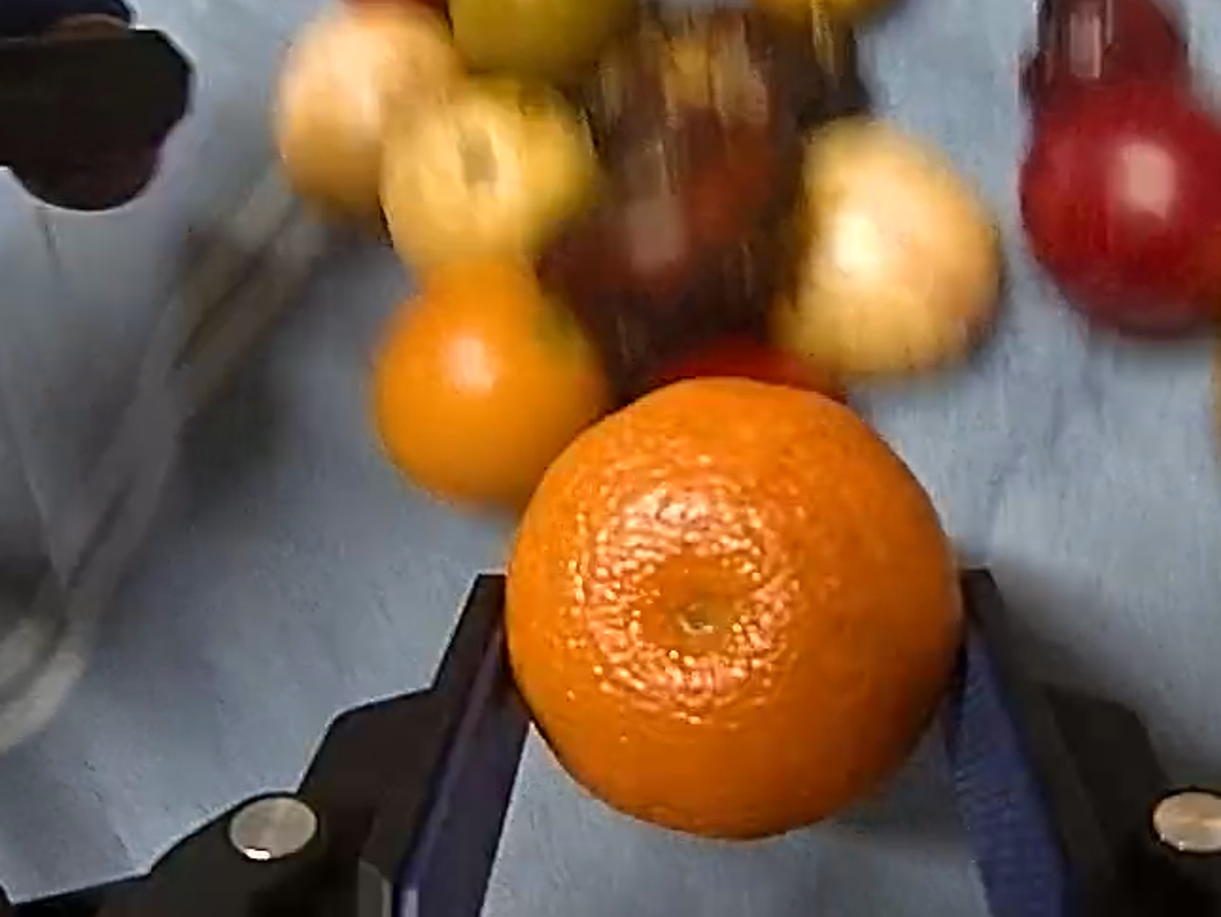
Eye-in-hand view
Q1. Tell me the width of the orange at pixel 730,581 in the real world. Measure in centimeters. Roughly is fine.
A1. 4 cm

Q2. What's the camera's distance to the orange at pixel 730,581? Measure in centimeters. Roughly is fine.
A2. 10 cm

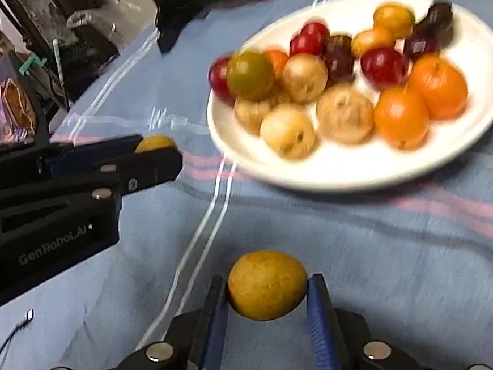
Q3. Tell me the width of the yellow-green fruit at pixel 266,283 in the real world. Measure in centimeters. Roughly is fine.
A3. 3 cm

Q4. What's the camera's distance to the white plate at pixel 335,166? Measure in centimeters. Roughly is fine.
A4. 24 cm

